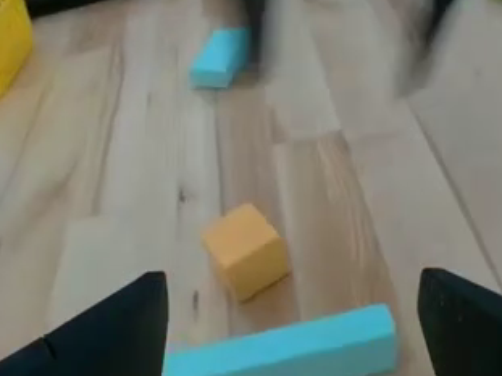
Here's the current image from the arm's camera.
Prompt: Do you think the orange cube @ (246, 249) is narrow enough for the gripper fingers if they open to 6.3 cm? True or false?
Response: true

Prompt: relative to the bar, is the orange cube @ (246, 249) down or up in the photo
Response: up

